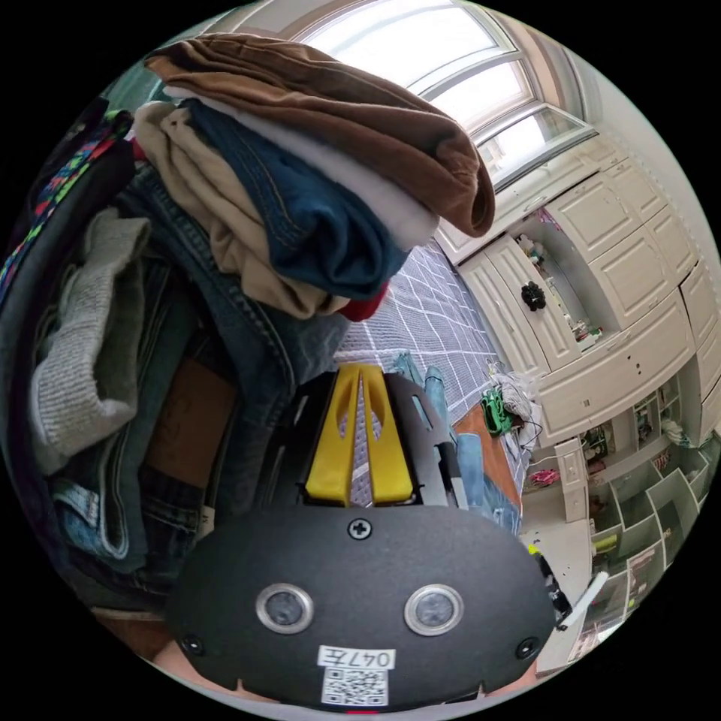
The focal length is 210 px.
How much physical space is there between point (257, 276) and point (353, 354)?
365 millimetres

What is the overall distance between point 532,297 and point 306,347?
227.4 cm

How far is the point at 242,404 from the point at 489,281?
8.033 ft

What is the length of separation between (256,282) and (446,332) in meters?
1.111

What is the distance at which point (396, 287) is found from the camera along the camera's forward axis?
2.968 ft

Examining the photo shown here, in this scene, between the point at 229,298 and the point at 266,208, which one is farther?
the point at 229,298

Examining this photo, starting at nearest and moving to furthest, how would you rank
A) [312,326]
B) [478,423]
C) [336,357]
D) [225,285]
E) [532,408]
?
1. [225,285]
2. [312,326]
3. [336,357]
4. [478,423]
5. [532,408]

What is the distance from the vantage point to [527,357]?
1.710 meters

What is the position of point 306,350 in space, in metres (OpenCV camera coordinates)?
(-0.063, -0.019, 0.228)

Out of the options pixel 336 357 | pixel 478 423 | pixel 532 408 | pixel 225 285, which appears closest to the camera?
pixel 225 285

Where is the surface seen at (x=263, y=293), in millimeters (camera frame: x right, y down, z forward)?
(-73, -54, 139)

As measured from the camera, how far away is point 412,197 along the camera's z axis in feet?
0.454

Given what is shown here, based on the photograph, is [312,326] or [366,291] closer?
[366,291]

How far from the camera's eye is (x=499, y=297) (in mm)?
1859

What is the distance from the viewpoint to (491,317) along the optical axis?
1941 mm

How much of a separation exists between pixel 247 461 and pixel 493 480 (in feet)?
3.327

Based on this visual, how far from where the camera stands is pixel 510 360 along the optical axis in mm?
1833

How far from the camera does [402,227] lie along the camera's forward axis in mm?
149

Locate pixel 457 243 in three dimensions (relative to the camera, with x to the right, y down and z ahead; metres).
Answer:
(1.063, -1.383, 1.988)

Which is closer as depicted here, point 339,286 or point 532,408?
point 339,286

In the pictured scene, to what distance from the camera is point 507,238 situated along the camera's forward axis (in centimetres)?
168.3

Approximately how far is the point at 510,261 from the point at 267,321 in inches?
97.33

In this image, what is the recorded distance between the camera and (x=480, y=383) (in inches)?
45.88
